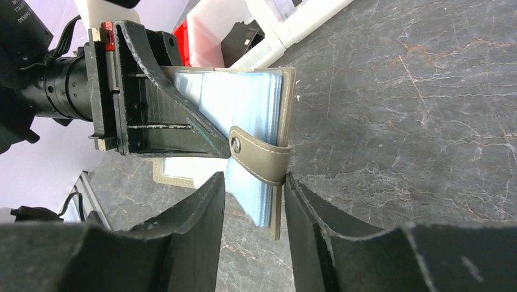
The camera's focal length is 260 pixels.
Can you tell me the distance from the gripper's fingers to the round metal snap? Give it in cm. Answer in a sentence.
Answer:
It measures 2.2 cm.
